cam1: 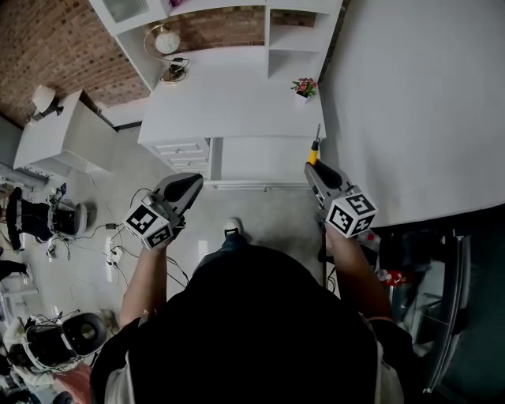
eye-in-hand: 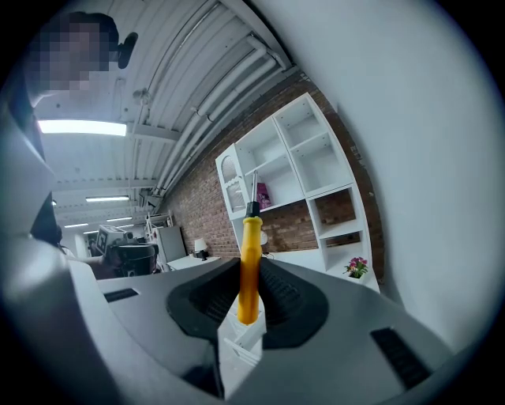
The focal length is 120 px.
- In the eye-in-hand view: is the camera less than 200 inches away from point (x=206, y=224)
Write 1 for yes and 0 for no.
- 1
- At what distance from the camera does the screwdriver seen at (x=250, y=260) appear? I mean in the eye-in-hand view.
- 4.0 inches.
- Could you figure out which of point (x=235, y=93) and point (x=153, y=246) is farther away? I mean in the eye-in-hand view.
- Point (x=235, y=93).
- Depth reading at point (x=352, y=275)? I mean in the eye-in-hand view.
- 17.1 inches.
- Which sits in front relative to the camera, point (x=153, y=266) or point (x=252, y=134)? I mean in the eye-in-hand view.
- Point (x=153, y=266).
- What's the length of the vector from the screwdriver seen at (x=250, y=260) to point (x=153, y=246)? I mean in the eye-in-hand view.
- 10.6 inches.
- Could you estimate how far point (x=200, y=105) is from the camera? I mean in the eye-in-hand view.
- 53.9 inches.
